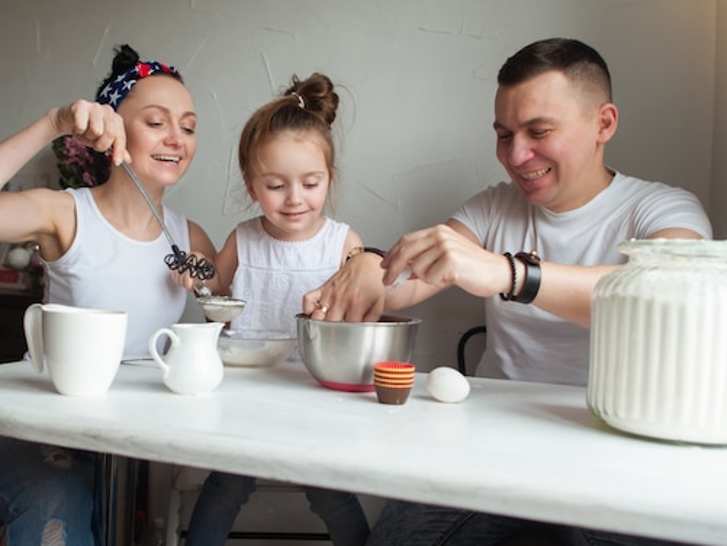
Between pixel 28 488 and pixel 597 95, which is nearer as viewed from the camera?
pixel 28 488

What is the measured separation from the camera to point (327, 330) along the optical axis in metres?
1.03

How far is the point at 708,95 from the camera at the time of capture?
5.57 feet

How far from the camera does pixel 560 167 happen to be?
1.48 meters

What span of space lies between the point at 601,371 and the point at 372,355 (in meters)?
0.32

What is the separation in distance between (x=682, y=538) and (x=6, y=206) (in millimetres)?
1279

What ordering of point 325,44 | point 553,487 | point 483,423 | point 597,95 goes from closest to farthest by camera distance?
1. point 553,487
2. point 483,423
3. point 597,95
4. point 325,44

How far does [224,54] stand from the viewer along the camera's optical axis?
6.90 feet

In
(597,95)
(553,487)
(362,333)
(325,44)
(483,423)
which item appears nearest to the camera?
(553,487)

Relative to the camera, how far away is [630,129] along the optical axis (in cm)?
174

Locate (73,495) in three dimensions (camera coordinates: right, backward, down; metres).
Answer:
(-0.44, -1.07, 0.34)

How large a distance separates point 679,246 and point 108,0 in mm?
2030

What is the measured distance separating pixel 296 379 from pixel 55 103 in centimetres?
166

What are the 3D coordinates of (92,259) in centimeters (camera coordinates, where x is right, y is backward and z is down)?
(-58, -151, -3)

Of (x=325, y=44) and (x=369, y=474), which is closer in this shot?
(x=369, y=474)

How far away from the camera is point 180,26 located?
84.4 inches

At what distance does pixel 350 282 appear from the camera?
1239 millimetres

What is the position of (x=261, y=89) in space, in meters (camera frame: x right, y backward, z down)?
(-0.29, -2.07, -0.53)

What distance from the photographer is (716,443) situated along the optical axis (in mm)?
770

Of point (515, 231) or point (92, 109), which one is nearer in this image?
point (92, 109)

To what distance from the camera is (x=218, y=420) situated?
815 millimetres

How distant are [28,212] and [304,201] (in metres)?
0.57

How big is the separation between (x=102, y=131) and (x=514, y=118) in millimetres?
807
